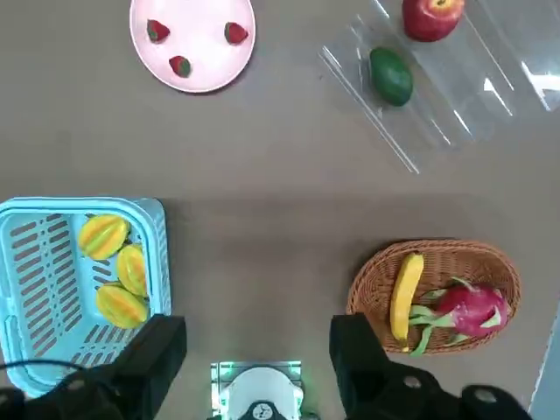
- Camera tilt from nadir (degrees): 15
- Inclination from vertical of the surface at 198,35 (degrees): 89
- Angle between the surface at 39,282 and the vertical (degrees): 5
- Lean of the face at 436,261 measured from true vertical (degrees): 84
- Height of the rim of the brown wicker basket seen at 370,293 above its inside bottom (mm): 56
